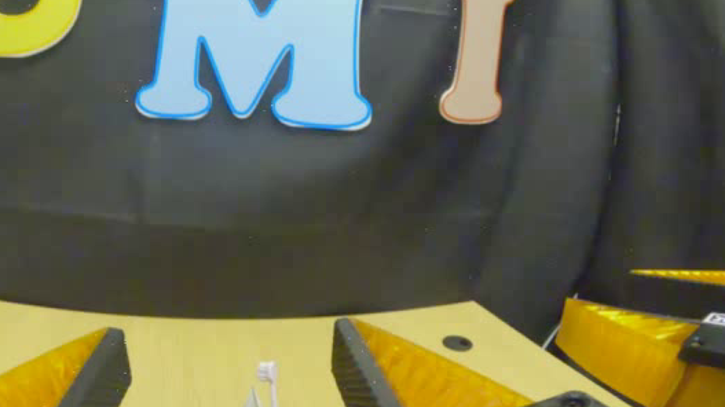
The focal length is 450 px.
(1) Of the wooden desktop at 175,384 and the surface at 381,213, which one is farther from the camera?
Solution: It's the surface at 381,213.
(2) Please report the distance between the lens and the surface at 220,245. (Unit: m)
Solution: Estimated at 0.633 m.
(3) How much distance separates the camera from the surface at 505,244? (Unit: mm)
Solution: It's about 785 mm away.
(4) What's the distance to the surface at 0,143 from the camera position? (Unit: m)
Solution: I'd estimate 0.456 m.
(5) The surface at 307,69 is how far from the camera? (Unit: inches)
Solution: 22.5 in.
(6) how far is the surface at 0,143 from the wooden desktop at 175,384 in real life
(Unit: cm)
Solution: Around 46.0 cm.
